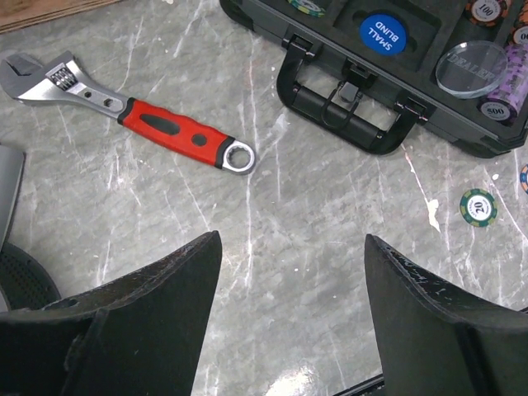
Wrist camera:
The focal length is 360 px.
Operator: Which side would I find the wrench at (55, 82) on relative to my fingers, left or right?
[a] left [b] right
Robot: [a]
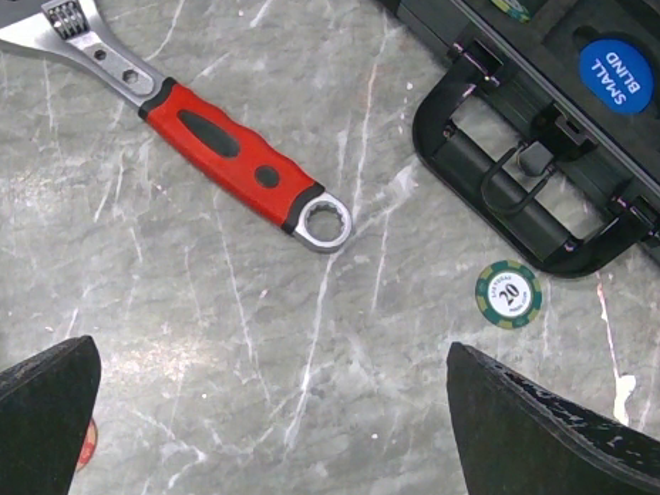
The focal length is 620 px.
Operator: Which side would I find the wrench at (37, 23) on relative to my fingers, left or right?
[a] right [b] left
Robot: [b]
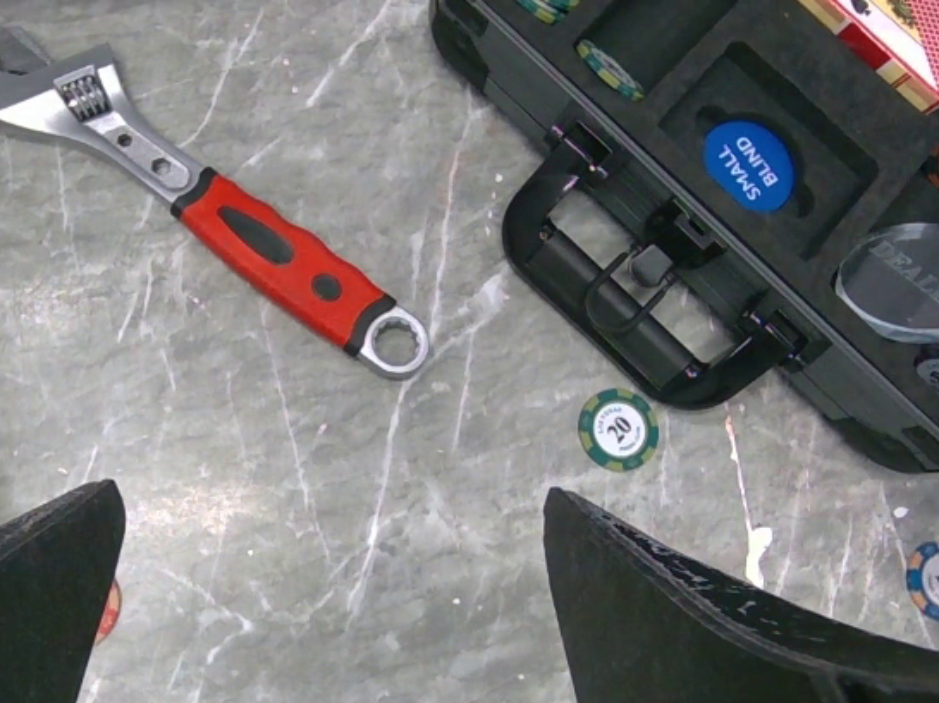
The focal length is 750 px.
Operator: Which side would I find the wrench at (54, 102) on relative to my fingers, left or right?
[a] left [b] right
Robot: [a]
